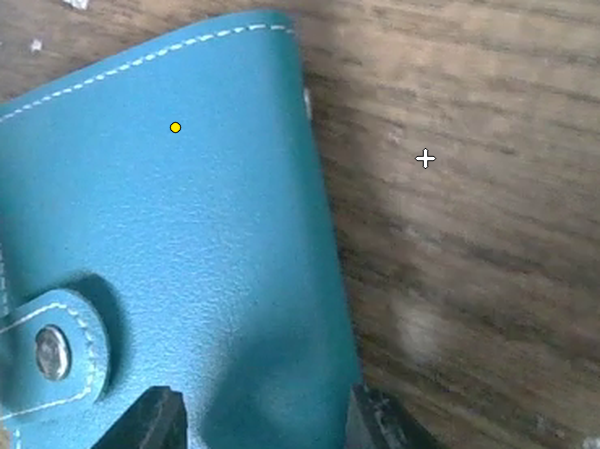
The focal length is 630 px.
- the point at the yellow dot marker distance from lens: 10.5cm.
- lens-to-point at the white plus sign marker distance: 10.9cm.
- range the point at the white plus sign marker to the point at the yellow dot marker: 4.2cm.
